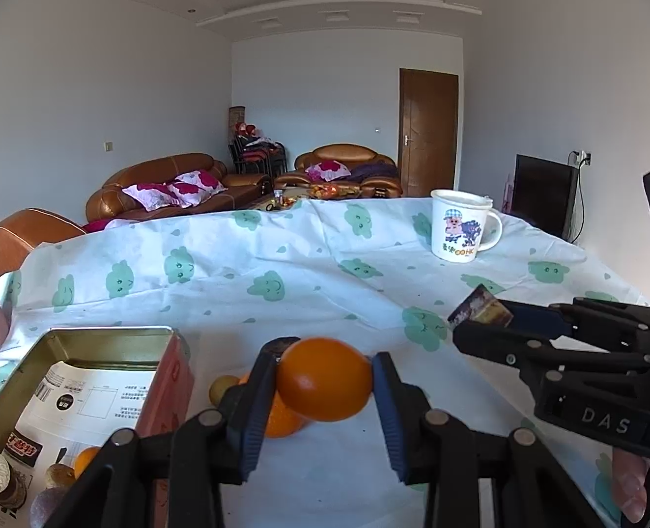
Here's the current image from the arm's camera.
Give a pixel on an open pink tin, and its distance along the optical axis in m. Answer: (170,381), 0.17 m
